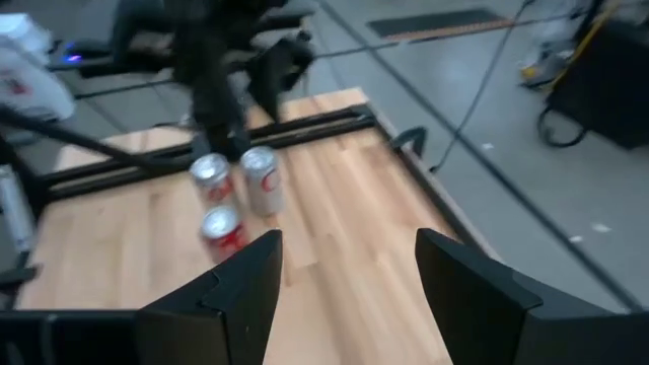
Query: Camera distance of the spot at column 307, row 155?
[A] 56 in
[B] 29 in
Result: B
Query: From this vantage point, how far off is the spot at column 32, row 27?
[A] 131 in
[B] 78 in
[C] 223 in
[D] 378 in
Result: B
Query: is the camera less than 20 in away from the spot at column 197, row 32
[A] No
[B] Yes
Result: B
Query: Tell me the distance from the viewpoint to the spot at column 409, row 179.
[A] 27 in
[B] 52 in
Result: A
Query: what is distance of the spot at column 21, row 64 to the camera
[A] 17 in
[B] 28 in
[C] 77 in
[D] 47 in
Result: C
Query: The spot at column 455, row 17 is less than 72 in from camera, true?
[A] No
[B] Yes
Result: A
